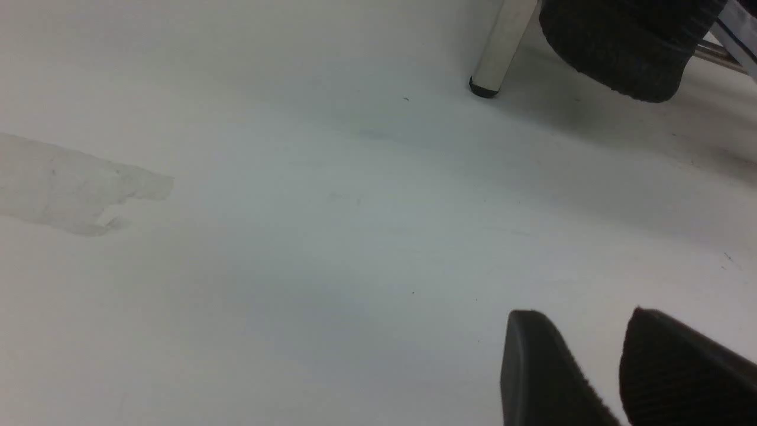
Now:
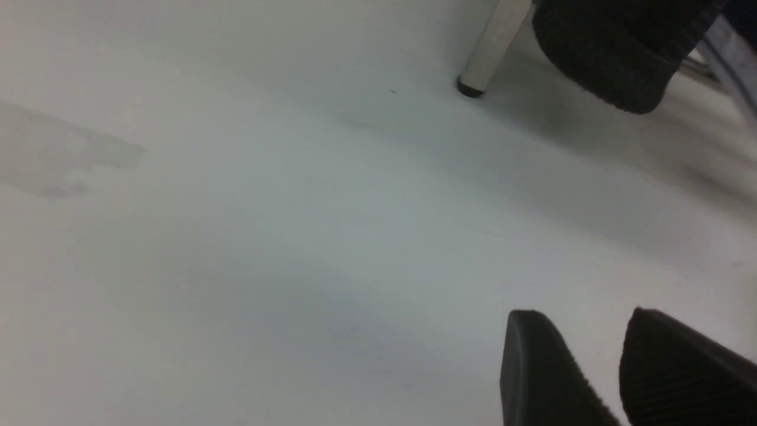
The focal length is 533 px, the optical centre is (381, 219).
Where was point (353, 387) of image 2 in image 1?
[387, 396]
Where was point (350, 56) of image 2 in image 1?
[364, 69]
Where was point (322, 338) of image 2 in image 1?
[353, 349]
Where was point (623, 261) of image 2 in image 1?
[653, 251]
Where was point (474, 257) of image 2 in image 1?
[499, 259]
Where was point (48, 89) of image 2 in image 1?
[79, 129]
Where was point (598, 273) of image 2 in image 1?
[628, 265]
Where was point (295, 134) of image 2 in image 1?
[315, 151]
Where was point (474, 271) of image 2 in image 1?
[500, 272]
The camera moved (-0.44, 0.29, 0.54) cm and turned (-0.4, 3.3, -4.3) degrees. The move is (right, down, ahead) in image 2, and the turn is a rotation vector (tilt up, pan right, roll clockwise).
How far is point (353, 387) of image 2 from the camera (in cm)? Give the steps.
Same point in image 1: (387, 396)
Lens distortion: small
Without the rotation = (387, 396) rotated by (0.4, -3.3, 4.3) degrees = (343, 391)
Disparity in x = 343 - 353 = -10 px
Pixels from centre = 343 - 381 = -38 px
Depth = (focal length · move right - pixels from centre · move ahead) / disparity = (533 · (-0.44) - (-38) · 0.54) / (-10) = (-234.52 - (-20.52)) / (-10) = -214 / (-10) = 21.4 cm
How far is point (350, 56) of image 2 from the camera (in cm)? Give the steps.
Same point in image 1: (364, 69)
Lens distortion: small
Without the rotation = (364, 69) rotated by (0.4, -3.3, 4.3) degrees = (345, 63)
Disparity in y = 63 - 56 = 7 px, too small to triangulate
Estimated depth ≈ 37.8 cm
